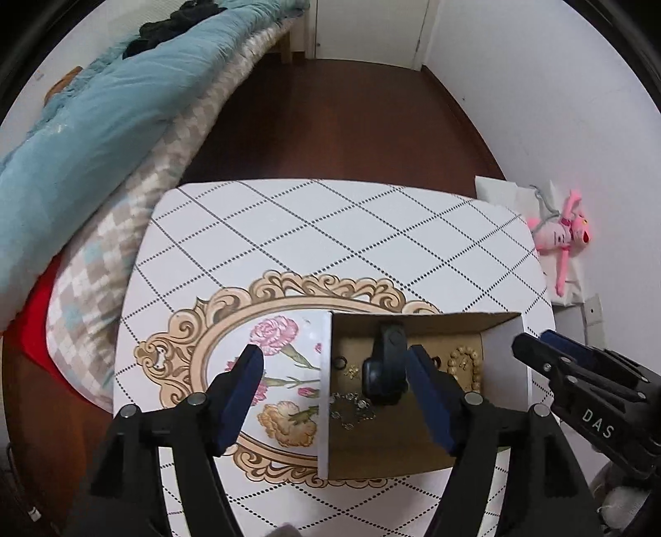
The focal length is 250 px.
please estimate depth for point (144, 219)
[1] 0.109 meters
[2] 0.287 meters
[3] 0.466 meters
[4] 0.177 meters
[2] 0.287 meters
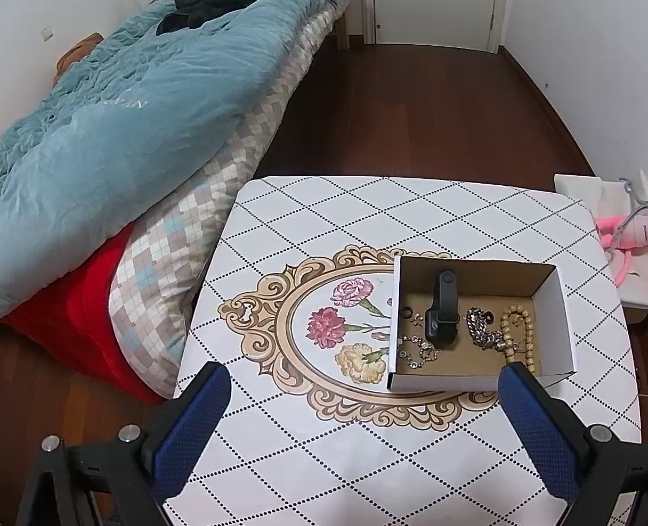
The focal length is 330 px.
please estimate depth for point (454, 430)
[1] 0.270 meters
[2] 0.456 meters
[1] 0.270 meters
